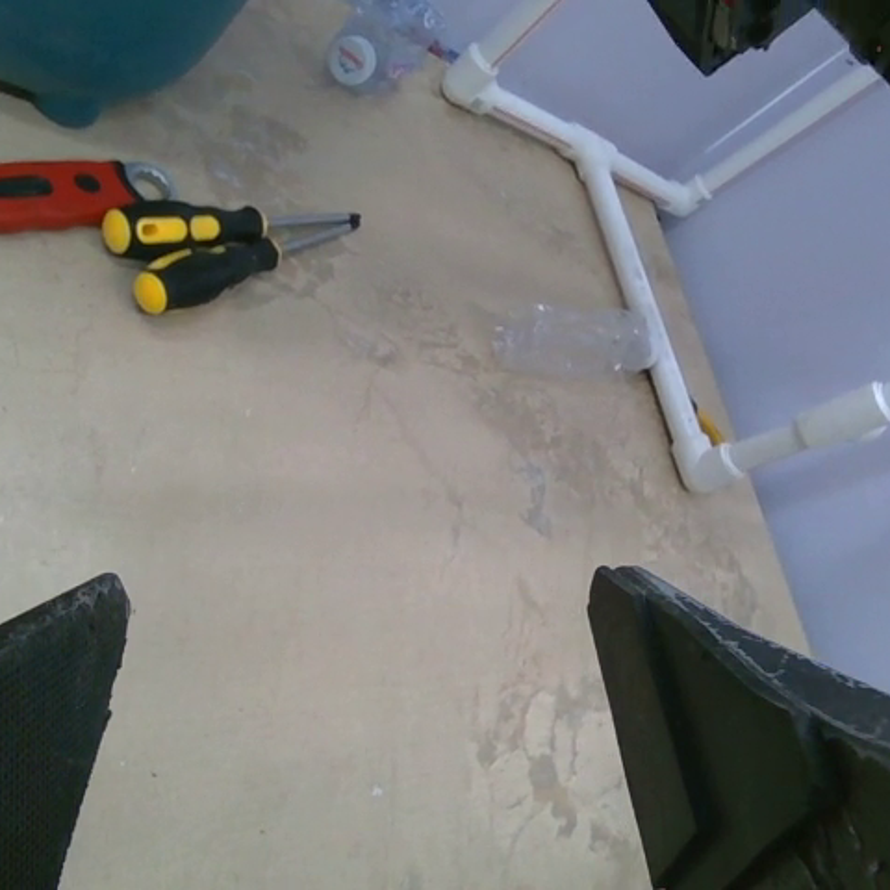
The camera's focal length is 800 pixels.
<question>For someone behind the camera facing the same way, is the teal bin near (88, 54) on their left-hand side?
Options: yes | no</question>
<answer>yes</answer>
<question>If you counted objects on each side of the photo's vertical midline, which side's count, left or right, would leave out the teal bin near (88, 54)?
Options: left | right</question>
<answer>right</answer>
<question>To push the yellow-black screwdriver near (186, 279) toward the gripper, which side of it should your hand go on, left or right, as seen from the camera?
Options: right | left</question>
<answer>left</answer>
